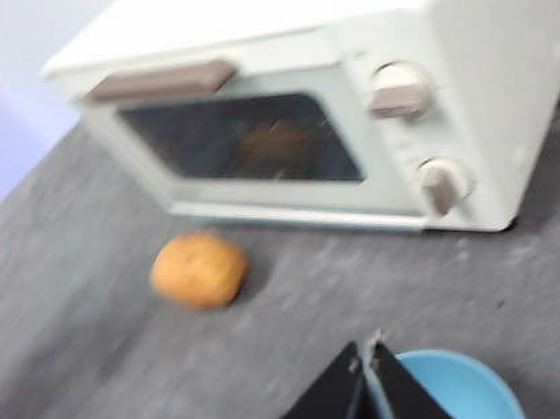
the blue bowl at pixel x=463, y=383 height off gripper centerline, wrist view ... Down by 0.128 metres.
distance camera to the orange-brown oval potato ... 0.488 metres.
fingertip distance (the cream Toshiba oven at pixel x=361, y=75) ... 0.250 metres.
left/right shift for the orange-brown oval potato ... Left by 0.134 metres.
side offset from the jaws to the blue bowl at pixel x=463, y=383 ... Right by 0.056 metres.
depth at the blue bowl at pixel x=463, y=383 ... 0.344 metres.
